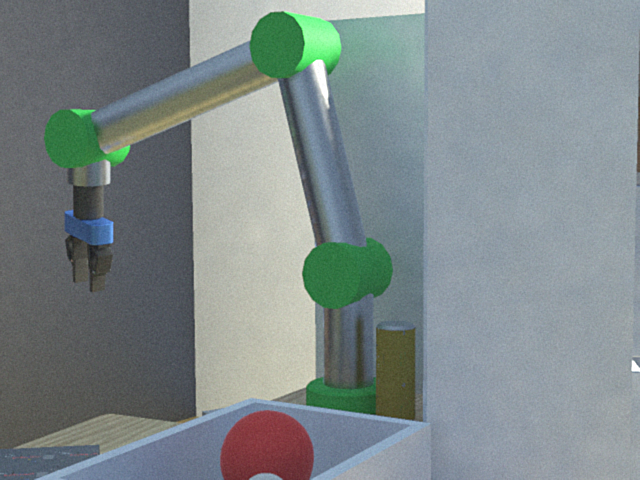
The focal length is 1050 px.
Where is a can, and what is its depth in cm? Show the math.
Pixel: (395, 369)
Opposite edges: (376, 371), (414, 371)
Size in pixels = 414 − 376 = 38 px
Physical size ≈ 5.1 cm
Distance = focal length × physical size ÷ size in pixels = 1050 × 5.1 ÷ 38 = 140.9 cm
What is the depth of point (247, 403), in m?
1.048
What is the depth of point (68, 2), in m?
4.221
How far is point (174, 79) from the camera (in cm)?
156.5
